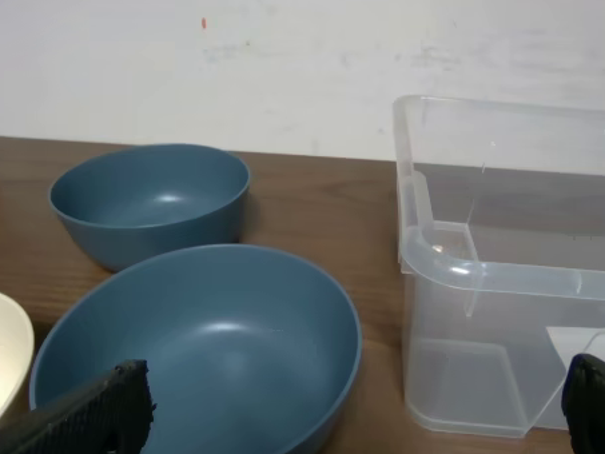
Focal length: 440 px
Q1. Need depth of the spot at (576, 18) from the camera. Answer in a sentence.
A1. Relative to the camera, the spot at (576, 18) sits at a depth of 18.6 inches.

Q2. Tell me the distance between the camera and the spot at (558, 433). Answer in a sentence.
A2. The camera sees the spot at (558, 433) at a depth of 10.0 inches.

Q3. Range to the spot at (561, 326)? Answer in a sentence.
A3. In camera coordinates, the spot at (561, 326) has a depth of 7.6 inches.

